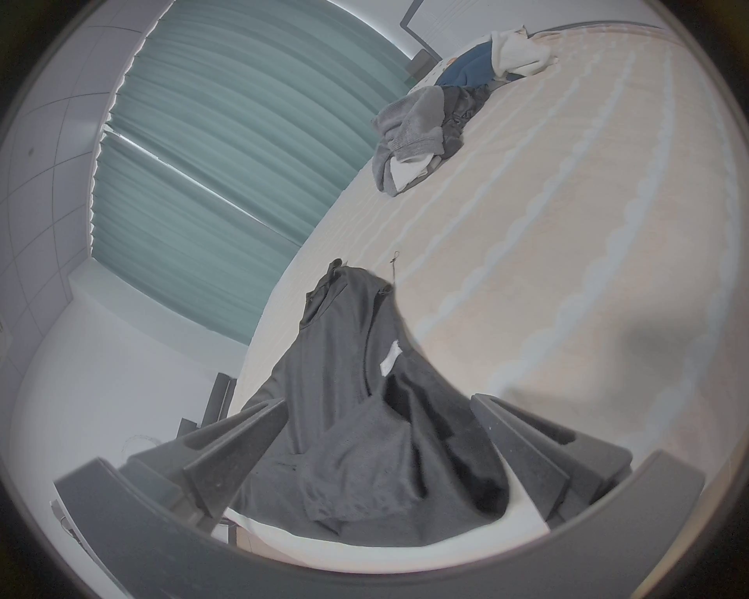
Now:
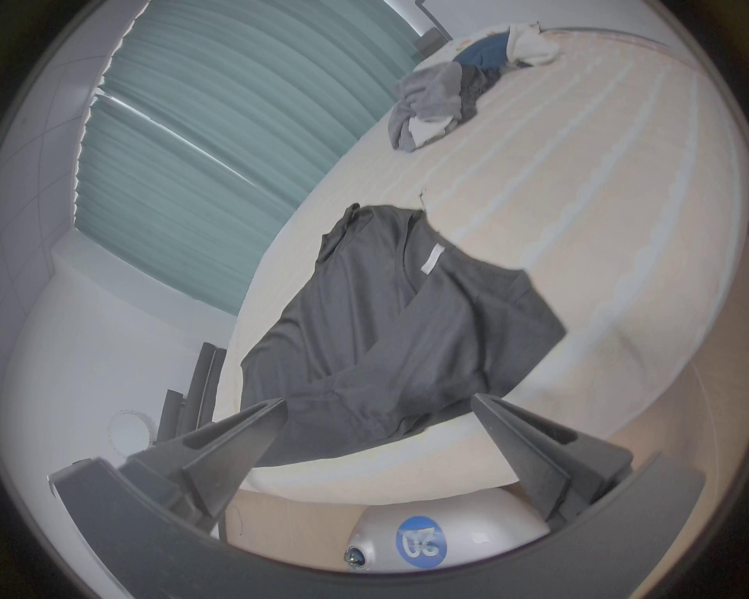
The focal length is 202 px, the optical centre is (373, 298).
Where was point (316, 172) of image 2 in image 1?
[320, 207]
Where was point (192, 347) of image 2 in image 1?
[208, 376]
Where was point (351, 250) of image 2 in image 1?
[328, 317]
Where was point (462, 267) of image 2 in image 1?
[418, 379]
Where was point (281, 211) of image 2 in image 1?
[289, 246]
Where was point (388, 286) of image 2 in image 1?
[350, 377]
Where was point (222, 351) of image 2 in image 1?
[234, 383]
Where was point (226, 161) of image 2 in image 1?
[233, 199]
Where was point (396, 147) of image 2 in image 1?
[381, 190]
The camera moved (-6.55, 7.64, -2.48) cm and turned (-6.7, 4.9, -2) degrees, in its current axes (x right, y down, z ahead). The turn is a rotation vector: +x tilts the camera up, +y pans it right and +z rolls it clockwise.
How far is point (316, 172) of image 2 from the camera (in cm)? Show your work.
Same point in image 1: (320, 207)
Lens distortion: too large to triangulate
Estimated depth: about 141.6 cm
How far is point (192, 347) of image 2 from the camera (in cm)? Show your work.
Same point in image 1: (208, 376)
Lens distortion: too large to triangulate
Estimated depth: about 173.1 cm
